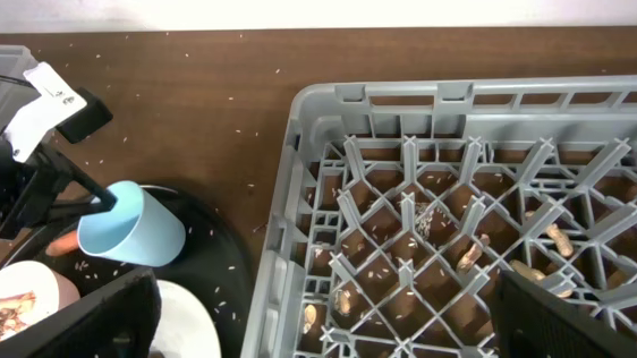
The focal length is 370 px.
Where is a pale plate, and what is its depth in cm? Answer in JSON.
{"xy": [185, 335], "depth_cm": 36.9}
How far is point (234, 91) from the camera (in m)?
0.52
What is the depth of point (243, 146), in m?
0.47
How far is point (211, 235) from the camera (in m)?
0.42
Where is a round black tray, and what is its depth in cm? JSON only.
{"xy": [211, 271], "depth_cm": 39.7}
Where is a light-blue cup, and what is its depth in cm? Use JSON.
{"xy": [133, 233], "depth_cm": 34.8}
